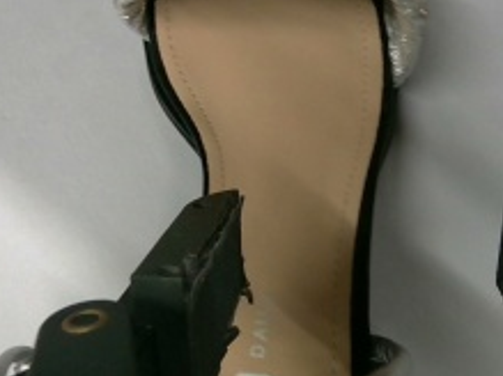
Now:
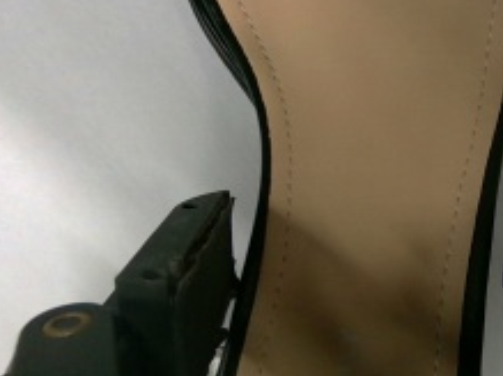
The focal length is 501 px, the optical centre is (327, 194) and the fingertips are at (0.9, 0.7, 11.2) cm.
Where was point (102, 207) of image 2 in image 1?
[82, 252]
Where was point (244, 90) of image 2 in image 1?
[192, 146]
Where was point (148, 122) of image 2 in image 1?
[122, 184]
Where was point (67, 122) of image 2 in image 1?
[59, 188]
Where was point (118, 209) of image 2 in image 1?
[96, 254]
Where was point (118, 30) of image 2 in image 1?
[102, 119]
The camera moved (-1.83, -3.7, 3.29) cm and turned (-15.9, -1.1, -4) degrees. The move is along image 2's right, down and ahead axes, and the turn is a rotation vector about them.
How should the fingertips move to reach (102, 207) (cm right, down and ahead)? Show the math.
In image 1: (82, 252)
Lens distortion: small
Corrected for the turn = (82, 252) rotated by (15.9, 1.1, 4) degrees = (93, 95)
Parallax in y = 95 − 207 = -112 px
Pixels from centre = 95 − 194 = -99 px
Depth = (focal length × move down − pixels from centre × move ahead) / parallax = (501 × (-3.7) − (-99) × 3.29) / (-112) = (-1853.7 − (-325.71)) / (-112) = -1527.99 / (-112) = 13.6 cm
Right of the camera = (x − centre x) × depth / focal length = (102 − 327) × 13.6 / 501 = -6.1 cm
Down from the camera = (y − centre y) × depth / focal length = (207 − 194) × 13.6 / 501 = 0.4 cm
From the fingertips = (right, down, depth) − fingertips = (-6.1, 0.4, 13.6) − (0.9, 0.7, 11.2) = (-7.0, -0.3, 2.4) cm
Between the fingers? no
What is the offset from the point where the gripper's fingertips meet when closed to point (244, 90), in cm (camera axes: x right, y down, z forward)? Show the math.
In image 1: (192, 146)
Lens distortion: small
Corrected for the turn = (192, 146) rotated by (15.9, 1.1, 4) degrees = (202, -11)
Parallax in y = -11 − 90 = -101 px
Pixels from centre = -11 − 194 = -205 px
Depth = (focal length × move down − pixels from centre × move ahead) / parallax = (501 × (-3.7) − (-205) × 3.29) / (-101) = (-1853.7 − (-674.45)) / (-101) = -1179.25 / (-101) = 11.7 cm
Right of the camera = (x − centre x) × depth / focal length = (244 − 327) × 11.7 / 501 = -1.9 cm
Down from the camera = (y − centre y) × depth / focal length = (90 − 194) × 11.7 / 501 = -2.4 cm
From the fingertips = (right, down, depth) − fingertips = (-1.9, -2.4, 11.7) − (0.9, 0.7, 11.2) = (-2.8, -3.1, 0.5) cm
Between the fingers? no
